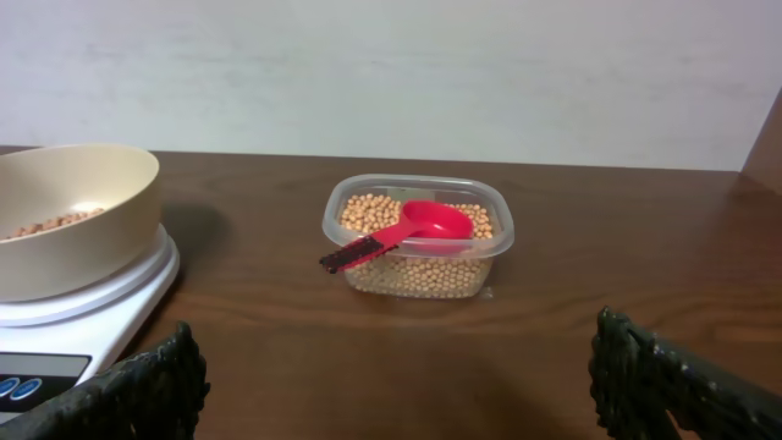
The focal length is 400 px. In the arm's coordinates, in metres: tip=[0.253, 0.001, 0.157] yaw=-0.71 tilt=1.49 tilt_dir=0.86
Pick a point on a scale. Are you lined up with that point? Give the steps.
Scale: pixel (69, 330)
Going straight down, the gripper lands: below the image
Error right in the image ≈ -0.223 m
Error up in the image ≈ 0.137 m
Image right, in the arm's axes = (cos(yaw), sin(yaw)) = (cos(-0.71), sin(-0.71)) = (0.758, -0.652)
Image up, in the arm's axes = (-sin(yaw), cos(yaw)) = (0.652, 0.758)
Move = error right × image right + error up × image up = -0.223 × (0.758, -0.652) + 0.137 × (0.652, 0.758) = (-0.080, 0.249) m
Target = tip + move = (0.253, 0.001) + (-0.080, 0.249) = (0.173, 0.250) m
Distance to move = √((-0.080)² + 0.249²) = 0.262 m
Lined up (within 0.02 m)? 0.262 ≥ 0.02, so no
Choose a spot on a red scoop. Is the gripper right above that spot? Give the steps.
Red scoop: pixel (446, 226)
Going straight down, the gripper lands: below the image
Error right in the image ≈ 0.053 m
Error up in the image ≈ 0.236 m
Image right, in the arm's axes = (cos(yaw), sin(yaw)) = (cos(-0.71), sin(-0.71)) = (0.758, -0.652)
Image up, in the arm's axes = (-sin(yaw), cos(yaw)) = (0.652, 0.758)
Move = error right × image right + error up × image up = 0.053 × (0.758, -0.652) + 0.236 × (0.652, 0.758) = (0.194, 0.144) m
Target = tip + move = (0.253, 0.001) + (0.194, 0.144) = (0.447, 0.145) m
Distance to move = √(0.194² + 0.144²) = 0.242 m
Lined up (within 0.02 m)? 0.242 ≥ 0.02, so no
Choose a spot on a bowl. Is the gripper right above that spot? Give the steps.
Bowl: pixel (69, 179)
Going straight down, the gripper lands: below the image
Error right in the image ≈ -0.295 m
Error up in the image ≈ 0.266 m
Image right, in the arm's axes = (cos(yaw), sin(yaw)) = (cos(-0.71), sin(-0.71)) = (0.758, -0.652)
Image up, in the arm's axes = (-sin(yaw), cos(yaw)) = (0.652, 0.758)
Move = error right × image right + error up × image up = -0.295 × (0.758, -0.652) + 0.266 × (0.652, 0.758) = (-0.050, 0.394) m
Target = tip + move = (0.253, 0.001) + (-0.050, 0.394) = (0.203, 0.395) m
Distance to move = √((-0.050)² + 0.394²) = 0.397 m
Lined up (within 0.02 m)? 0.397 ≥ 0.02, so no
